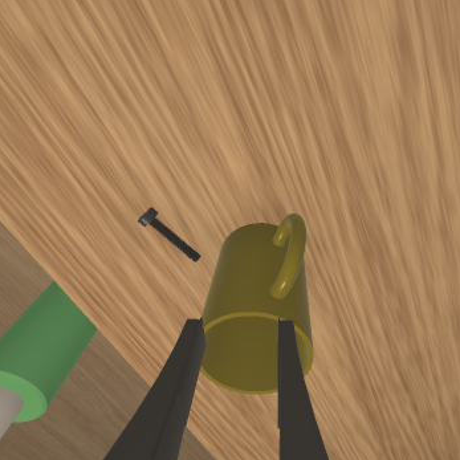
[request] What is the projected distance from the fingertips to the mug at [252, 292] along the approach direction (inches)? Number only.
[reply] 2.2
[request] The spot at pixel [451, 410], the bolt at [167, 233]: which is nearer to the fingertips?
[reply] bolt at [167, 233]
